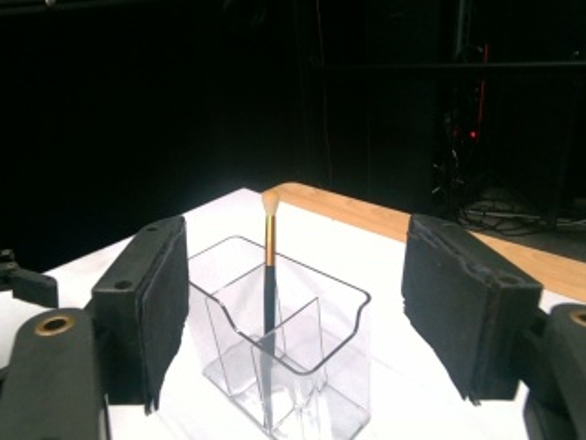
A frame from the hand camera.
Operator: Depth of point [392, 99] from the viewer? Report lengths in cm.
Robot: Approximately 161.4 cm.
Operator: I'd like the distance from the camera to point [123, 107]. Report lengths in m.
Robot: Approximately 1.006 m.
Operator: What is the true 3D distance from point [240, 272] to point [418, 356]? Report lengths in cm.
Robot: Approximately 15.4 cm.
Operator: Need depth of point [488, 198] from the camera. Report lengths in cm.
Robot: Approximately 203.6 cm.
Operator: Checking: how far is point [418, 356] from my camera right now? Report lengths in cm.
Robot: Approximately 32.0 cm.
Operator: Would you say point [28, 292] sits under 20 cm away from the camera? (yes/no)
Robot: No.
